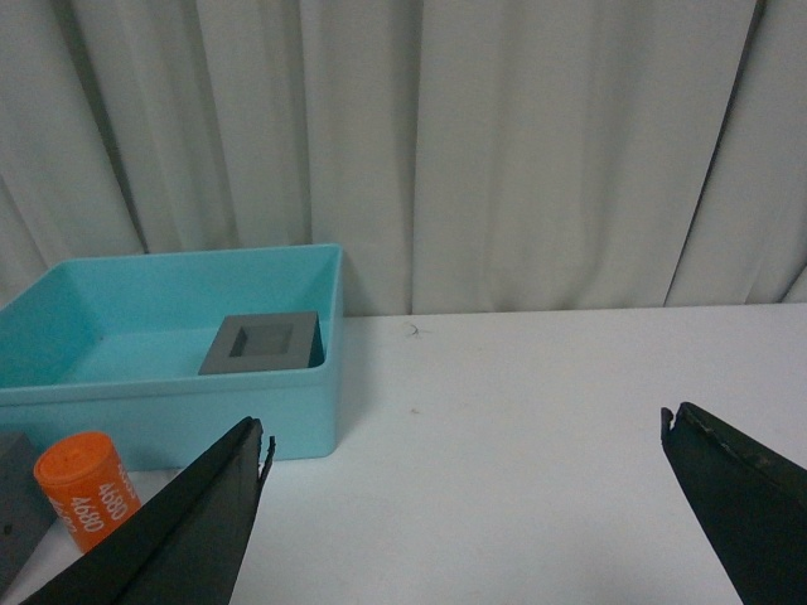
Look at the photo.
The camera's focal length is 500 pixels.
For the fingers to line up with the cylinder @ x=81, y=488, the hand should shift 21.5 centimetres to the left.
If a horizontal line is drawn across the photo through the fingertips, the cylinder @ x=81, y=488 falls below it.
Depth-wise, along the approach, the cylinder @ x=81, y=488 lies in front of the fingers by 14.1 centimetres.
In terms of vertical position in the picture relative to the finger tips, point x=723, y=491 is further down.
